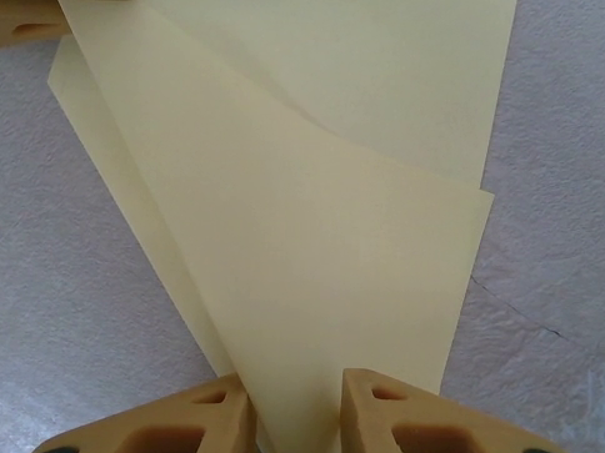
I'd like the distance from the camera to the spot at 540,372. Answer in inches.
4.1 inches.

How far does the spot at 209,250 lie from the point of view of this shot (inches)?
4.1 inches.

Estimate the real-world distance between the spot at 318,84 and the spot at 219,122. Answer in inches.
0.9 inches.

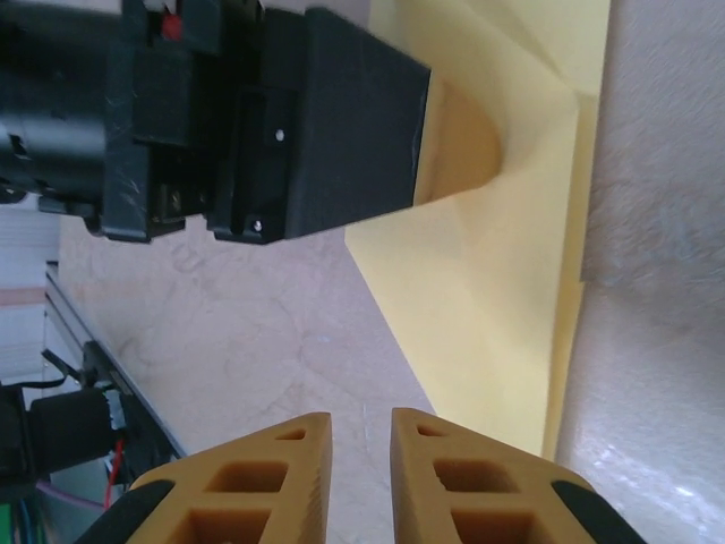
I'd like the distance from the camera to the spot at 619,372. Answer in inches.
4.9 inches.

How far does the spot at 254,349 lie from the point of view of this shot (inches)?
10.1 inches.

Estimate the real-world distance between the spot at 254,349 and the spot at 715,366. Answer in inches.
8.3 inches.

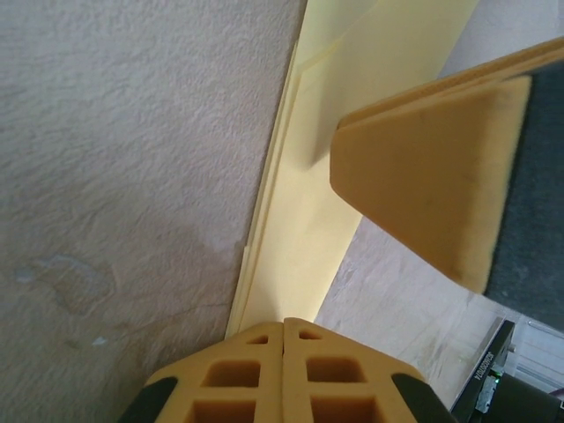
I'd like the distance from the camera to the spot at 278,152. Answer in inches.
3.2 inches.

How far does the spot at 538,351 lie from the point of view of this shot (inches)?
23.9 inches.

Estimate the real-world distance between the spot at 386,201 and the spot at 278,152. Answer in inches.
1.1 inches.

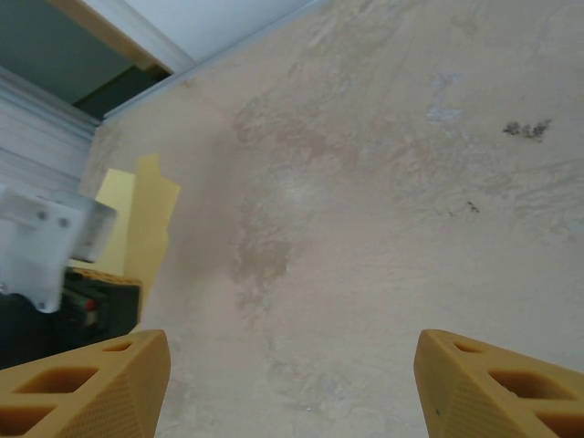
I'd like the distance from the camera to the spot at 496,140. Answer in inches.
11.6 inches.

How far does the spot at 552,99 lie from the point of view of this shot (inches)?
11.0 inches.

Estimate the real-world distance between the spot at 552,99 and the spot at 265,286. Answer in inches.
11.9 inches.

